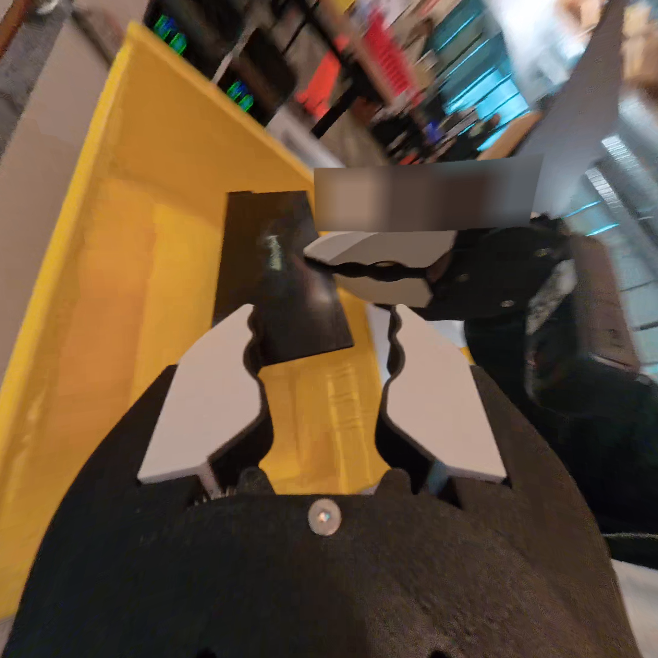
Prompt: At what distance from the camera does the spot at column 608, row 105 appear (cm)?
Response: Approx. 54.0 cm

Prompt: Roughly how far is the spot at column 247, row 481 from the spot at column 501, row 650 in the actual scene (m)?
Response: Approx. 0.047 m

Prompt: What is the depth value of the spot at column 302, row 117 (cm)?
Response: Approx. 251.3 cm

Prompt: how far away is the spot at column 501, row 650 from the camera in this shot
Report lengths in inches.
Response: Approx. 1.4 in

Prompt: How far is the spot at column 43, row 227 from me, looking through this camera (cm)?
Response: Approx. 18.5 cm

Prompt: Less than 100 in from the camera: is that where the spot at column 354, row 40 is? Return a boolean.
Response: True

